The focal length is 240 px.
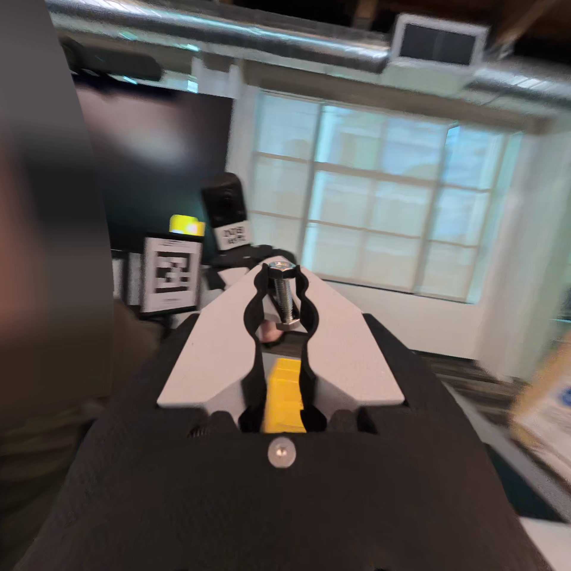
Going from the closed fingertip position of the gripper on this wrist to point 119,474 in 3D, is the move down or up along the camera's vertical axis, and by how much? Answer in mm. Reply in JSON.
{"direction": "down", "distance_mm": 54}

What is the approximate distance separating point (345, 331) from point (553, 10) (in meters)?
3.815

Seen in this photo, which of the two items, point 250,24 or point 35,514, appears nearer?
point 35,514

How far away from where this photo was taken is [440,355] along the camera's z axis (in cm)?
313.9

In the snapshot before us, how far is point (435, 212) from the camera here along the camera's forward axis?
2.951 meters

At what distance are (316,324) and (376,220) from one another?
10.516 ft

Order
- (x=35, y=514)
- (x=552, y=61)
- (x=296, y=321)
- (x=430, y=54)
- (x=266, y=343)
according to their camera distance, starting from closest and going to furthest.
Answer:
(x=296, y=321), (x=266, y=343), (x=35, y=514), (x=430, y=54), (x=552, y=61)

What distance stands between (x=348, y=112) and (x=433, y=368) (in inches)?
122.28

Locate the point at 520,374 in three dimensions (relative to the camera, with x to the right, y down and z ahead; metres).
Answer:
(2.709, 1.028, 2.764)

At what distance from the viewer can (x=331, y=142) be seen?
284.5 cm

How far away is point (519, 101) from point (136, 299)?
11.543 feet

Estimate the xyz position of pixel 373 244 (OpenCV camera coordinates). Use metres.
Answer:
(1.107, -0.523, 3.019)

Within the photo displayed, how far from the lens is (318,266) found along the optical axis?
3065 millimetres

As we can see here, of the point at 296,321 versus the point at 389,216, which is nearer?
the point at 296,321

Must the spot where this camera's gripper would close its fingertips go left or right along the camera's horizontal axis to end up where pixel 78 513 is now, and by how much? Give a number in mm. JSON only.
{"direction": "left", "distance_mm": 38}

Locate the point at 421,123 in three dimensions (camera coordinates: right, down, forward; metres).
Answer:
(1.586, -1.892, 2.799)

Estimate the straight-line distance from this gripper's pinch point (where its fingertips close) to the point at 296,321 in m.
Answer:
0.039

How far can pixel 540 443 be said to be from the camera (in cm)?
34.3

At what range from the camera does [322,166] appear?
2889 mm

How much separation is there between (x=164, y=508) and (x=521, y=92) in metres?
3.332

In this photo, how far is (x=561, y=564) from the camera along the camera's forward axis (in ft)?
1.050

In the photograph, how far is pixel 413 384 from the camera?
0.067 meters

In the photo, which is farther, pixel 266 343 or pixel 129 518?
pixel 266 343

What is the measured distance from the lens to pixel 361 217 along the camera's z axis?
297.7 centimetres

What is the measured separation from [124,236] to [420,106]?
3269 mm

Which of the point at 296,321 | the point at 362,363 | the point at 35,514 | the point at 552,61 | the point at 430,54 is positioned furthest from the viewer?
the point at 552,61

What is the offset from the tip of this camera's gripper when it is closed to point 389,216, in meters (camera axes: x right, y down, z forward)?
(1.293, -0.846, 2.815)
